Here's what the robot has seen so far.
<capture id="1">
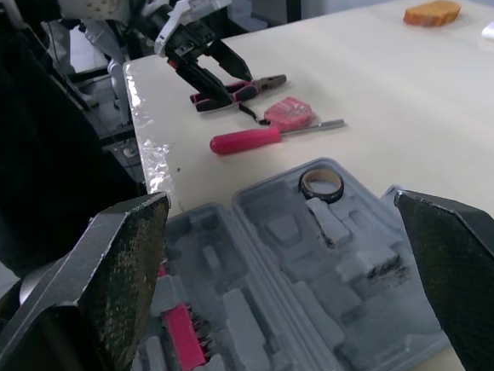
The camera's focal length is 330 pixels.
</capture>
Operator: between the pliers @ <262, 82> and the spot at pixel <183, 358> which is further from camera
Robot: The more distant is the pliers @ <262, 82>.
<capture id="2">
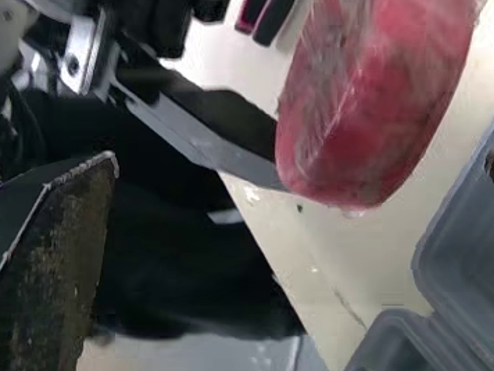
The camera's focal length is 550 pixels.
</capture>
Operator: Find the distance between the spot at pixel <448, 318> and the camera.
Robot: Looks like 202 millimetres.
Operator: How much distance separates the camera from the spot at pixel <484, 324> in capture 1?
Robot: The spot at pixel <484, 324> in capture 1 sits about 63 millimetres away.
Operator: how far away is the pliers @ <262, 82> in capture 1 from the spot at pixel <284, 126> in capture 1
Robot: Best guess: 121 millimetres.
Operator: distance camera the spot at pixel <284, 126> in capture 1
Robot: 430 millimetres.
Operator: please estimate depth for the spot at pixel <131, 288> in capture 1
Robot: 72 millimetres from the camera.
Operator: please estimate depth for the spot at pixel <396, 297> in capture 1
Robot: About 241 millimetres from the camera.
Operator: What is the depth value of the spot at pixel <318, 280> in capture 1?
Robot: Its depth is about 256 millimetres.
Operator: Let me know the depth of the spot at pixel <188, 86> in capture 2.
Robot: Its depth is about 155 millimetres.
